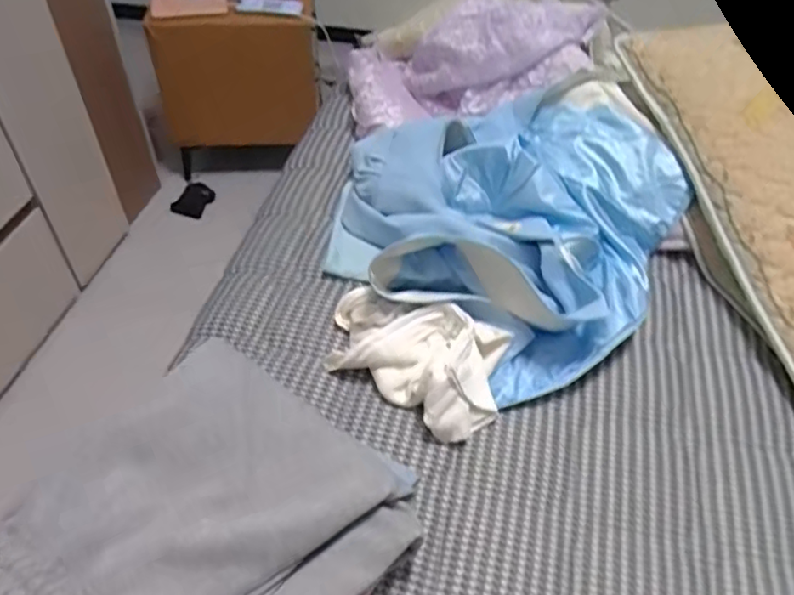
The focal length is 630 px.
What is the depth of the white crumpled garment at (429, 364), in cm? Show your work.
Opposite edges: (333, 317), (492, 395)
Actual size ~ 20.0 cm
Size in pixels = sqrt((492 - 333)**2 + (395 - 317)**2) = 177 px
Distance from the camera = focal length * actual size / size in pixels = 630 * 20.0 / 177 = 71.2 cm
